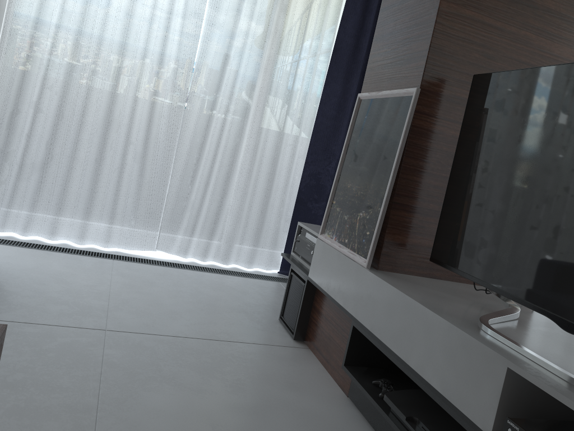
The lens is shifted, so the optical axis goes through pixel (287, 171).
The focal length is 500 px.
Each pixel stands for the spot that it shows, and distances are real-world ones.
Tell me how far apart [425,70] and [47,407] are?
5.45ft

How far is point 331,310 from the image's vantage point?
7.12ft

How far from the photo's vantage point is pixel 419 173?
189 centimetres

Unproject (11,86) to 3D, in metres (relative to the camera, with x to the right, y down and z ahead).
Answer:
(-1.65, -0.50, 2.96)

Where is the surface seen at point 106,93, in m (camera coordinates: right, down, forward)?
(-1.13, -0.49, 3.10)

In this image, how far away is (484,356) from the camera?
1227 millimetres

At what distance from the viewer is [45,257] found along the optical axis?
2.75 m

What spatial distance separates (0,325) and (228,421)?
0.78 metres

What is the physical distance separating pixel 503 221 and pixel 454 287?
455 mm

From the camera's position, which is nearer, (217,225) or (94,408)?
(94,408)

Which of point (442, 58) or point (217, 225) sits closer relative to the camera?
point (442, 58)

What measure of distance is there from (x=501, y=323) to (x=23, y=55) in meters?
2.88

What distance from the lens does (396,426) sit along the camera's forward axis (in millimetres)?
1499

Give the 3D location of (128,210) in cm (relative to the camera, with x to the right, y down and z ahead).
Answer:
(-103, 25, 322)

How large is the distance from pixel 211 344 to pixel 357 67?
222 centimetres

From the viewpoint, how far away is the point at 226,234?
11.3 ft

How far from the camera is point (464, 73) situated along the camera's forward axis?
6.26 feet

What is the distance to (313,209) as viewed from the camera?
3567mm

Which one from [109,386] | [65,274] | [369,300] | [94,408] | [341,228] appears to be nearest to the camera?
[94,408]

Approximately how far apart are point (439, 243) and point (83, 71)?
237 cm

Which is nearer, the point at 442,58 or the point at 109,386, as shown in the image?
the point at 109,386

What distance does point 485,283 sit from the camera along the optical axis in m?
1.55

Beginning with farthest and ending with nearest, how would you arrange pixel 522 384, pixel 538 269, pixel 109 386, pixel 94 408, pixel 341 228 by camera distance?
pixel 341 228, pixel 109 386, pixel 94 408, pixel 538 269, pixel 522 384
